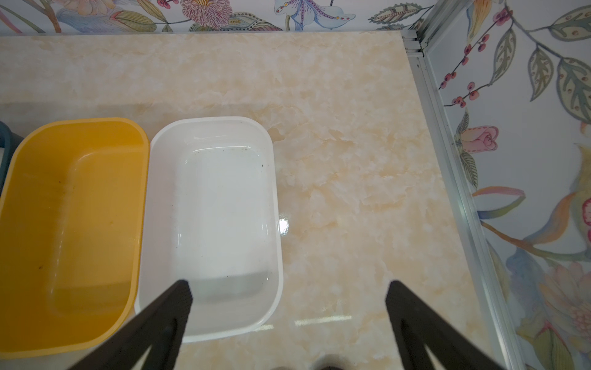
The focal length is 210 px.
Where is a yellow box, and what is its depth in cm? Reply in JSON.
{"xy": [80, 123], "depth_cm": 27.1}
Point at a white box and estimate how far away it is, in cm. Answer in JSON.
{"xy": [211, 119], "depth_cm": 28.6}
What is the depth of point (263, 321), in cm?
22.5
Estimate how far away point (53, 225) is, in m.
0.286
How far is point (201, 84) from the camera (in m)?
0.375
